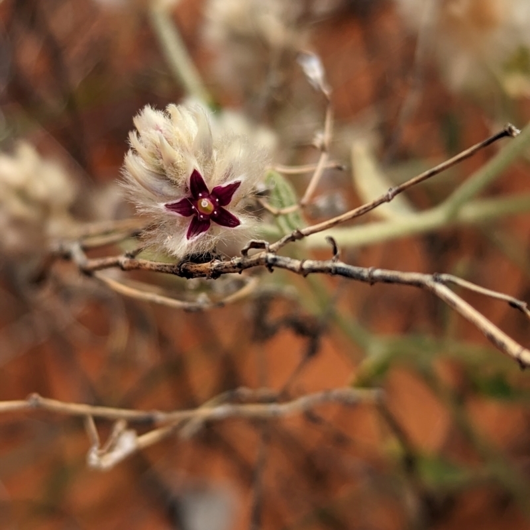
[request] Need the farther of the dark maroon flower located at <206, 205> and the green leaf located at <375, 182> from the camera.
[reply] green leaf
